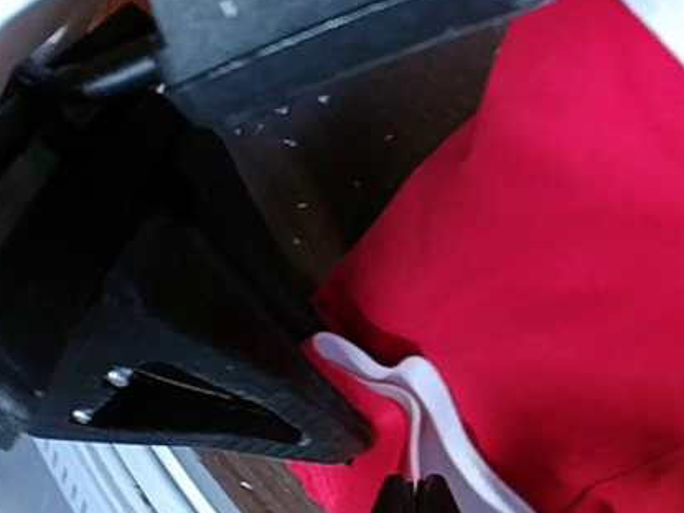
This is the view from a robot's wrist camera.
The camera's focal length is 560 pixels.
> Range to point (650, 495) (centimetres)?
8.8 cm.
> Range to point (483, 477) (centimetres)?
11.1 cm.
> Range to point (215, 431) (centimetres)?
12.0 cm.
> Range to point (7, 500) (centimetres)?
37.6 cm.
